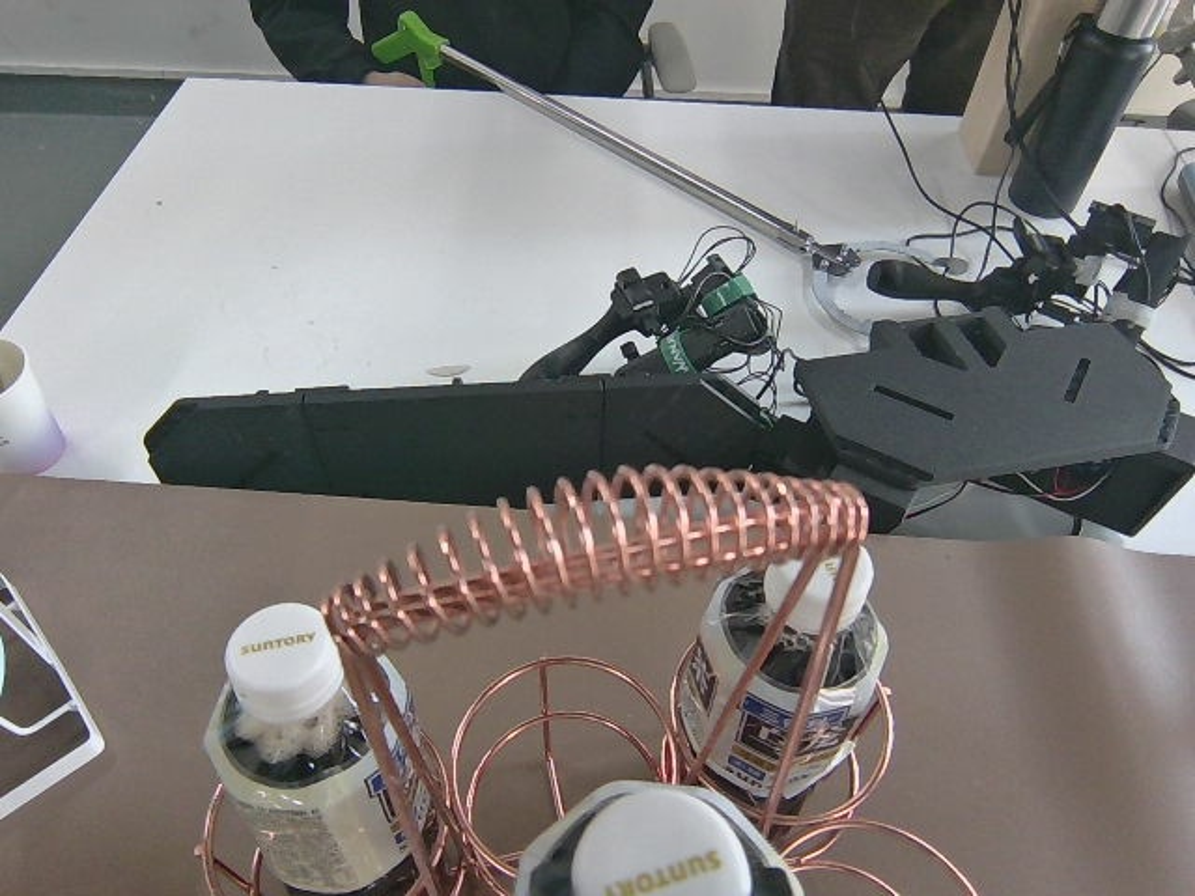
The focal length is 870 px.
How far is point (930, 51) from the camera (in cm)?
133.4
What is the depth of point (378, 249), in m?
0.865
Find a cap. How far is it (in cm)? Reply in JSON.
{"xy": [284, 667], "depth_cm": 23.9}
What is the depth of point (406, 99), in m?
1.053
